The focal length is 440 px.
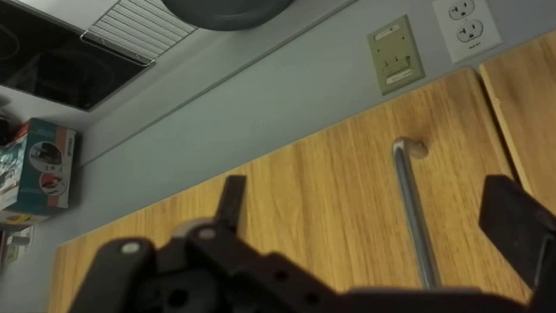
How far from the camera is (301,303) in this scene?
8.5 centimetres

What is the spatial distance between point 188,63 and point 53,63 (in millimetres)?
312

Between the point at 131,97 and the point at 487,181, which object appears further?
the point at 131,97

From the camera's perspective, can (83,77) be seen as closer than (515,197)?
No

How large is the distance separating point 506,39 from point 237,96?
0.524 m

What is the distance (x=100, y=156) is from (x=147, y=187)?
0.265 meters

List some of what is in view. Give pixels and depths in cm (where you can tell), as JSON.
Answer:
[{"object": "cabinet door", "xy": [306, 211]}, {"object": "vertical metal bar handle", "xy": [415, 211], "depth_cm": 20.6}]

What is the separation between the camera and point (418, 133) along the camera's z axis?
0.770 feet

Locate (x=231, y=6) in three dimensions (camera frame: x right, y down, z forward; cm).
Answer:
(-9.4, -30.2, 86.5)

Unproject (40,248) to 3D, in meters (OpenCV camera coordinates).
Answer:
(-0.736, 0.284, 1.371)

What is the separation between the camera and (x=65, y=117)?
4.173ft

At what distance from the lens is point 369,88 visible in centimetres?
71.8

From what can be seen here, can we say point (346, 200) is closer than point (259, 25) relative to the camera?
Yes

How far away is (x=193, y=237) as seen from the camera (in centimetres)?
11.5

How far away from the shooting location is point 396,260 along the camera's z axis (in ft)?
0.769

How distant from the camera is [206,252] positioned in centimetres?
10.9

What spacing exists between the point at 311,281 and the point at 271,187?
207 millimetres

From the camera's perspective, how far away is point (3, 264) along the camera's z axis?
5.005 ft
